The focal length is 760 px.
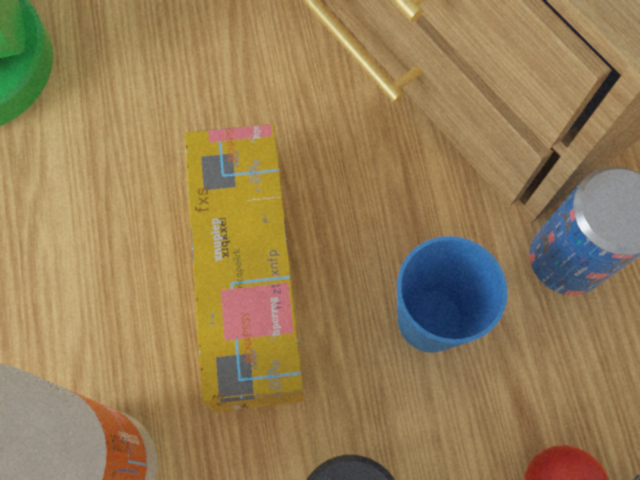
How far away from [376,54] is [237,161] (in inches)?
7.02

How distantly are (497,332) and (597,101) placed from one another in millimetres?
205

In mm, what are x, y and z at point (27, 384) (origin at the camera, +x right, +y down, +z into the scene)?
(-142, 70, 367)

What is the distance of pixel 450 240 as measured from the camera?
0.54 meters

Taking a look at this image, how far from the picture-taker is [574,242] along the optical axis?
1.781 ft

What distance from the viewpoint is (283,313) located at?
1.807 ft

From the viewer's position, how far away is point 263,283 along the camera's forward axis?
55.8cm

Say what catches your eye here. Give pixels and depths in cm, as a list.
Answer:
- box (241, 270): 56.1 cm

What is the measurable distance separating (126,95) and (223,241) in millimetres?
205

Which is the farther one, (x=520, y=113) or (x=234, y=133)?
(x=234, y=133)

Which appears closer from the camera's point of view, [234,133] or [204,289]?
[204,289]

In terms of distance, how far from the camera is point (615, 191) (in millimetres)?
530

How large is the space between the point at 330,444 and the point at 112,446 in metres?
0.19

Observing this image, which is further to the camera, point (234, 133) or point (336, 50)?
point (336, 50)

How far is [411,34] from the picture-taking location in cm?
59.9

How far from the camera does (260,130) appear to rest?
0.60 metres

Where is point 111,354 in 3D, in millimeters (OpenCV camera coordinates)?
(-168, 92, 611)

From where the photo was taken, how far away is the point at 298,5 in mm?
718
